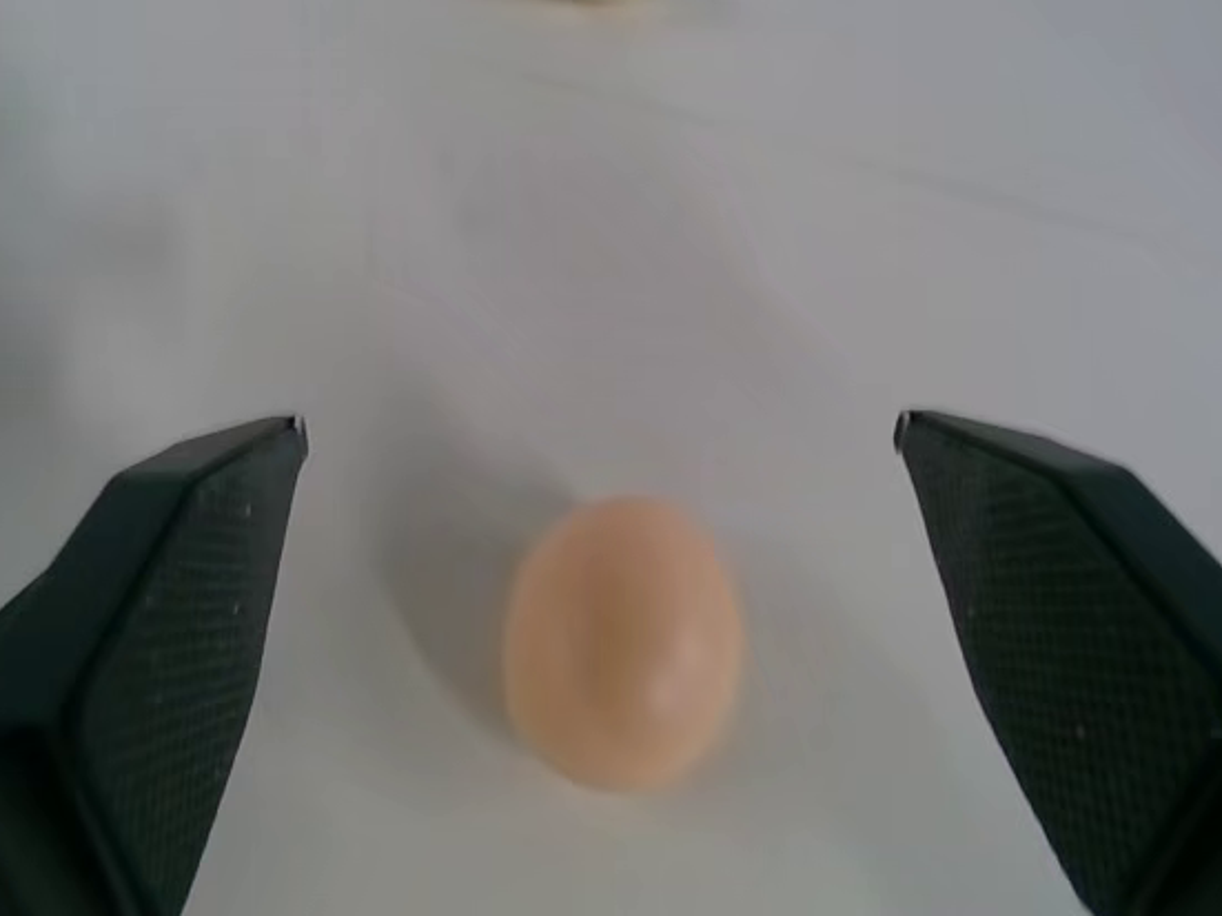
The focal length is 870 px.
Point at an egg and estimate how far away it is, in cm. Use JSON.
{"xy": [624, 633], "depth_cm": 14.0}
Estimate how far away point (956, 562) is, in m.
0.089
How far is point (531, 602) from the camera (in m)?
0.149
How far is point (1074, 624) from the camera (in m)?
0.070
